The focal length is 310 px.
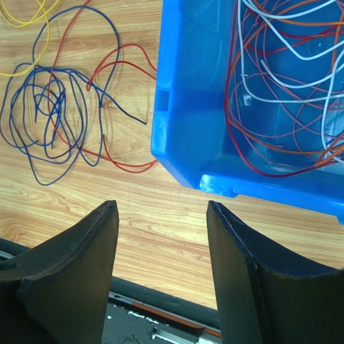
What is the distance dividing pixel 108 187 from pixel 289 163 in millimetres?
193

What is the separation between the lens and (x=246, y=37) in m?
0.242

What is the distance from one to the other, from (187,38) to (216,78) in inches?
2.38

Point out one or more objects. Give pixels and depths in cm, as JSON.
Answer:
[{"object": "blue bin", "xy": [183, 122], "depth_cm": 19.1}]

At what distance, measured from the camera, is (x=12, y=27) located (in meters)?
0.360

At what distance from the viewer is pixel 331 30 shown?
0.713 ft

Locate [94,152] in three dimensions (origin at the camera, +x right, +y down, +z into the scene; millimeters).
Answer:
(-87, -22, 344)

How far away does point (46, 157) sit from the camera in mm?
380

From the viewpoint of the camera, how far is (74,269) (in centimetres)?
7.9

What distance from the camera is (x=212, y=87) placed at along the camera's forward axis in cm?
22.4

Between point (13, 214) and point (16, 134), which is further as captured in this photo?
point (13, 214)

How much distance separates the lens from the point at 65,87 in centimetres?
34.3

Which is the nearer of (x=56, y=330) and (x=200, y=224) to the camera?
(x=56, y=330)

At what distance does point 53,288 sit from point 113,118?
0.902 feet

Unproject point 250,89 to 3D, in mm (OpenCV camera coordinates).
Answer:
(64, -67, 252)

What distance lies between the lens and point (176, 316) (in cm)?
35.9

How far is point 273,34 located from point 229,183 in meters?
0.120
